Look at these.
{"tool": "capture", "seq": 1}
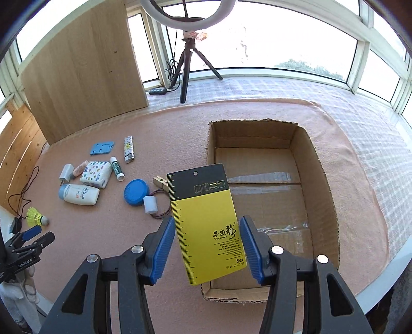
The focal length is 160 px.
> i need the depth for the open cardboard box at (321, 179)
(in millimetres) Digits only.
187
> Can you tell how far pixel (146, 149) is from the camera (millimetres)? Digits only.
327
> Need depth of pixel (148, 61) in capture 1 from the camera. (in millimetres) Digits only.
429
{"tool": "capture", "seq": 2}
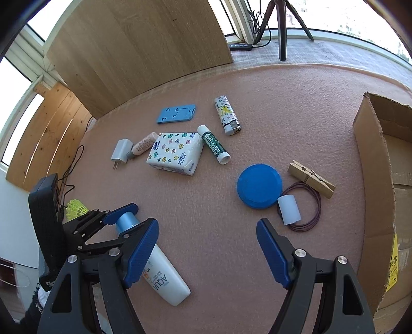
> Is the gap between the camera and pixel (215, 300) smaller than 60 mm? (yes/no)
no
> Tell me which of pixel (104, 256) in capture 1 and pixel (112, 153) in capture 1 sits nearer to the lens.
pixel (104, 256) in capture 1
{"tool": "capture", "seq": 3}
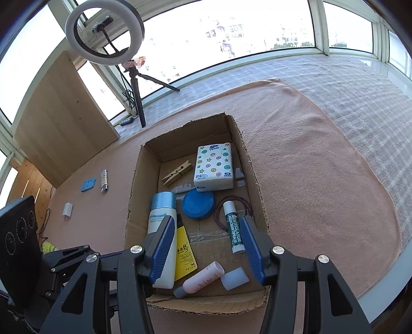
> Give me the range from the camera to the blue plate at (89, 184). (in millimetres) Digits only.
398
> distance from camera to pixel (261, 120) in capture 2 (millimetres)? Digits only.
204
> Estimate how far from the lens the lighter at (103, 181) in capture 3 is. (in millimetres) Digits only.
363
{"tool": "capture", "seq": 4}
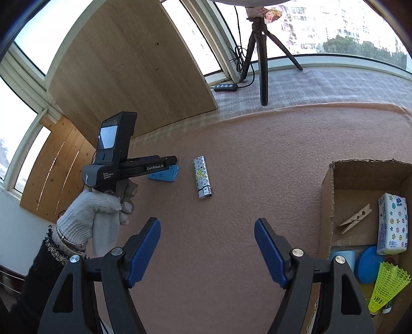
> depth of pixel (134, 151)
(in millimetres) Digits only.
440
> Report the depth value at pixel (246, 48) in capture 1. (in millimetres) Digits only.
428
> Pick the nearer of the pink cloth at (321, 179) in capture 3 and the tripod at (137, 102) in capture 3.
pink cloth
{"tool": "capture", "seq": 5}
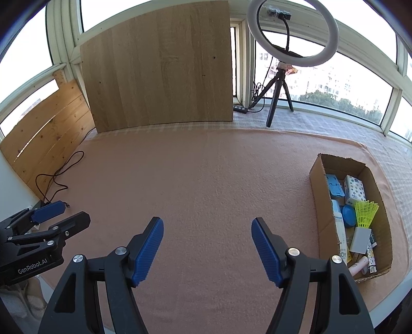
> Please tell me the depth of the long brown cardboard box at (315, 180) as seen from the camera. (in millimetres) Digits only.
275
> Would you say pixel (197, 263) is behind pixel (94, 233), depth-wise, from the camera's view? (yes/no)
no
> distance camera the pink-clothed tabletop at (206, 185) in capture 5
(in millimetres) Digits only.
325
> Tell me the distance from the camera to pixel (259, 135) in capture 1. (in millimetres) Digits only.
272
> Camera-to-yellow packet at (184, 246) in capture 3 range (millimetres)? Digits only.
205
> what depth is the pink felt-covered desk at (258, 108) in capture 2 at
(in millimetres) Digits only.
214
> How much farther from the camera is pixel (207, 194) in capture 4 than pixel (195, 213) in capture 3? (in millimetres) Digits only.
33
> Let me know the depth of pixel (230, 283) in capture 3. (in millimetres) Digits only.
153
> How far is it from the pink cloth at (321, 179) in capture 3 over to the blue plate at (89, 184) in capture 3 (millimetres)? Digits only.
575
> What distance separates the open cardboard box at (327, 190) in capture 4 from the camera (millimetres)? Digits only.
137
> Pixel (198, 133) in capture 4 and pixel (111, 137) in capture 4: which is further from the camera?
pixel (198, 133) in capture 4
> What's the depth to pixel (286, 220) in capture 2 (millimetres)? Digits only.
137
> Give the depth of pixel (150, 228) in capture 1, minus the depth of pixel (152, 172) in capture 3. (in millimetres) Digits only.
-43
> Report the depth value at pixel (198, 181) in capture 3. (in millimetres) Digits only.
216
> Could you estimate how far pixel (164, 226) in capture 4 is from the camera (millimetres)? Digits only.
271
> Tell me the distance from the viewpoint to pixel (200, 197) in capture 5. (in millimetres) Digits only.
307
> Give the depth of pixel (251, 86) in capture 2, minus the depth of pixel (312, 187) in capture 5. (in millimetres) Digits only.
-51
